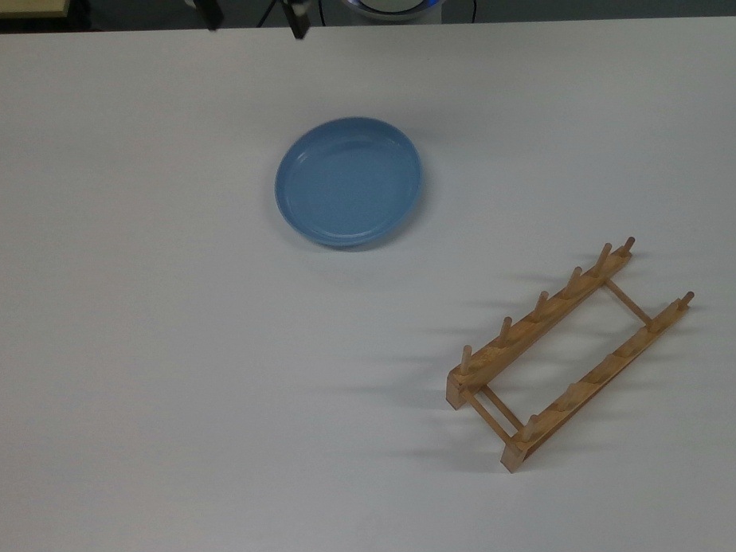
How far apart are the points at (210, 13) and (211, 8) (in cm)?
0.5
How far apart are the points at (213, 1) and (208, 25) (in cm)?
2.3
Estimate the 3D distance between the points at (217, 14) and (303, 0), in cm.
11.9
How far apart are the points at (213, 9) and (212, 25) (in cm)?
1.5
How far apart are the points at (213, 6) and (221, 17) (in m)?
0.01
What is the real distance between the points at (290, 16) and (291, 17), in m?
0.003
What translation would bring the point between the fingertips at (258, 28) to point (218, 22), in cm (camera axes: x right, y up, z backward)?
-4.1, 0.9, -1.0
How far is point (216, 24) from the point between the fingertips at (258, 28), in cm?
4.3
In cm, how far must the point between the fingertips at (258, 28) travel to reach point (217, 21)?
4.3
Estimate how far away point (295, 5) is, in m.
0.62
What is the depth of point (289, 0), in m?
0.61
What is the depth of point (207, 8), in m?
0.66
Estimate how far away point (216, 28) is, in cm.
67.4
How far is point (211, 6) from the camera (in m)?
0.66
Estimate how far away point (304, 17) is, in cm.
63.5
